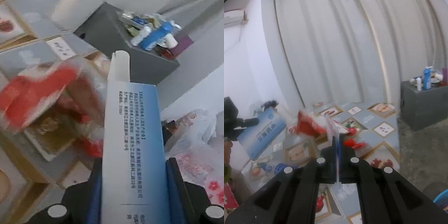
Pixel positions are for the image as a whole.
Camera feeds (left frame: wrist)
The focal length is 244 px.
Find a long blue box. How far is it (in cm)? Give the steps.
Pixel: (136, 198)
Endpoints: (101, 189), (167, 189)
Apparent size = 167 - 101 = 66 px
Actual size ~ 2.8 cm
Distance = focal length * actual size / apparent size = 244 * 2.8 / 66 = 10.4 cm
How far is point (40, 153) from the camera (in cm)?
31.7
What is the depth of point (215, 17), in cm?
147.4
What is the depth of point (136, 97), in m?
0.14
